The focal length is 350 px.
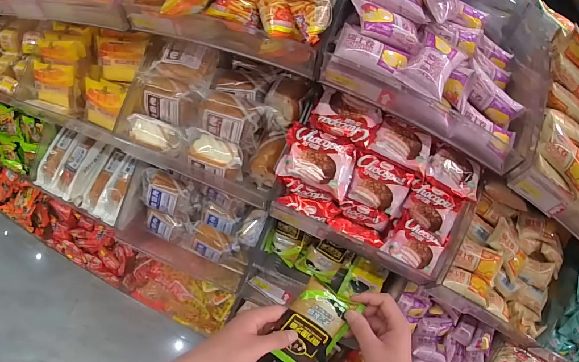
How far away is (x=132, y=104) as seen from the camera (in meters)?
0.56

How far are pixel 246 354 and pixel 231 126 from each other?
0.34 metres

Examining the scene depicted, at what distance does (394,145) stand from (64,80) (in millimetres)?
625

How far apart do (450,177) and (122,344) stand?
55.73 inches

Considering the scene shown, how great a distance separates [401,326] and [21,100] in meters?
0.82

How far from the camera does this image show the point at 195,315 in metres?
0.80

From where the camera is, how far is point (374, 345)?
400 millimetres

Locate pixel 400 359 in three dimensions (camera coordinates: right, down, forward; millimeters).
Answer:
(155, 218, 394)

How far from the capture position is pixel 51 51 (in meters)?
0.56

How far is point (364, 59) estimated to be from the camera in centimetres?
40.4

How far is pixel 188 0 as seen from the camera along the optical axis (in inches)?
15.45

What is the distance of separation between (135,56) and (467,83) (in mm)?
571

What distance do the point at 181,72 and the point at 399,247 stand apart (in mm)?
444

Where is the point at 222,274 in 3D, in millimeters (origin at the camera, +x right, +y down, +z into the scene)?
(-157, 224, 803)

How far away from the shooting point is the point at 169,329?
1337 mm

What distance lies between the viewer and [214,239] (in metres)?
0.74

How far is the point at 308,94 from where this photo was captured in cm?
54.8

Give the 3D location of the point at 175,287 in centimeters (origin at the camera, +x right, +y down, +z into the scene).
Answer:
(-28.3, 26.9, 81.8)
